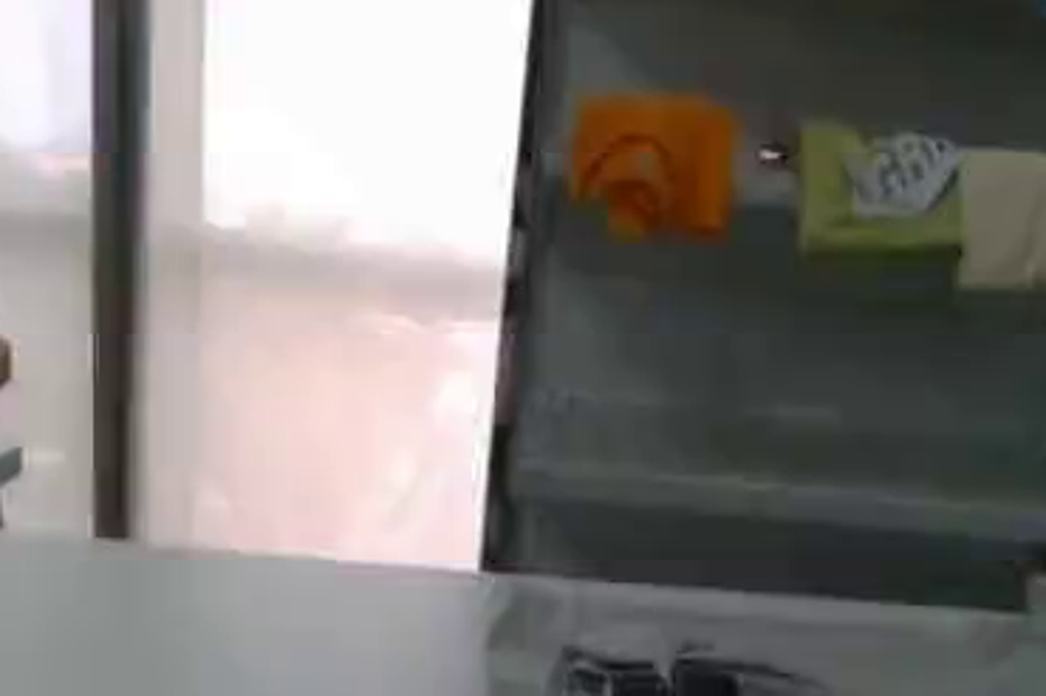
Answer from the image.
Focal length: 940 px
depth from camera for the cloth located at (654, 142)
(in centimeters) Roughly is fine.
I'd say 102 centimeters.

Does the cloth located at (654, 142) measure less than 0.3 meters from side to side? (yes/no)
Yes.

